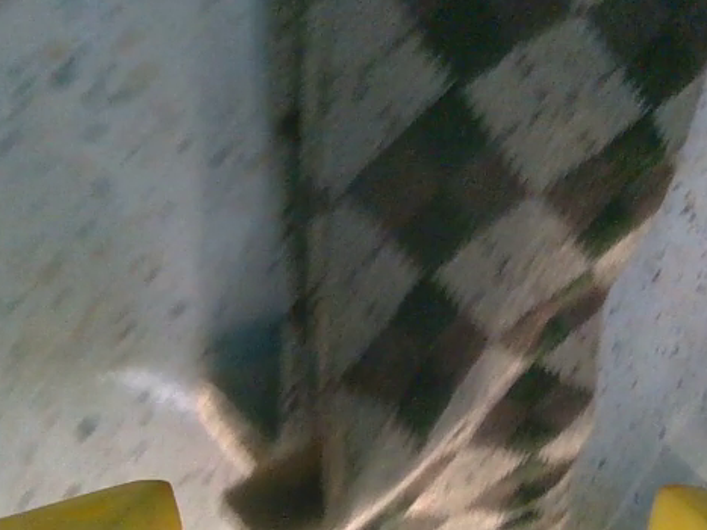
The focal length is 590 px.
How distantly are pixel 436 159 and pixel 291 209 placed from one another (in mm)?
26

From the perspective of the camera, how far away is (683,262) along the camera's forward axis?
0.150 m

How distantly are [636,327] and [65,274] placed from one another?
0.453 feet

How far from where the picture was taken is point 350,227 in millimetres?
96

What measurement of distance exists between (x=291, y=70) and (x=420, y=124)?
0.021m

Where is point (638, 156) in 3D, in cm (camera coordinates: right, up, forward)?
(5.4, 2.1, 10.9)

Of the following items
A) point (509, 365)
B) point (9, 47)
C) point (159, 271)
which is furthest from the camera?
point (509, 365)

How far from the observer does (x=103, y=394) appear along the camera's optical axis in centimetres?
10.7

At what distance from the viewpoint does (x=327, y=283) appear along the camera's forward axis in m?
0.099

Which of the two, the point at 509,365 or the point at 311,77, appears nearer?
the point at 311,77

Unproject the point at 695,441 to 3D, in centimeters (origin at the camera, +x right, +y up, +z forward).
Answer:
(12.7, -6.5, 20.4)

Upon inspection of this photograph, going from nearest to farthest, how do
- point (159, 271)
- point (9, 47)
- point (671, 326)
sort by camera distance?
point (9, 47) → point (159, 271) → point (671, 326)

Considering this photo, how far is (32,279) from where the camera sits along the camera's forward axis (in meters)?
0.093

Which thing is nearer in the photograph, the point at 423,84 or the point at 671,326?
the point at 423,84

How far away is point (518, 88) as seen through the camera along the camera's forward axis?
9.7cm

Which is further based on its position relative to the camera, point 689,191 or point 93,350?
point 689,191

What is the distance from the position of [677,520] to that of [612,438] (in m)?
0.110

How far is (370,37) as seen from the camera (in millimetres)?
89

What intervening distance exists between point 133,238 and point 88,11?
0.032m

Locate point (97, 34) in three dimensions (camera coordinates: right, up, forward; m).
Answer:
(-0.033, 0.030, 0.081)

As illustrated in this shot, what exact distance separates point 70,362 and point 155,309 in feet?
0.054

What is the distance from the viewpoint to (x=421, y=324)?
4.15 inches

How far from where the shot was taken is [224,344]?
11.1 cm
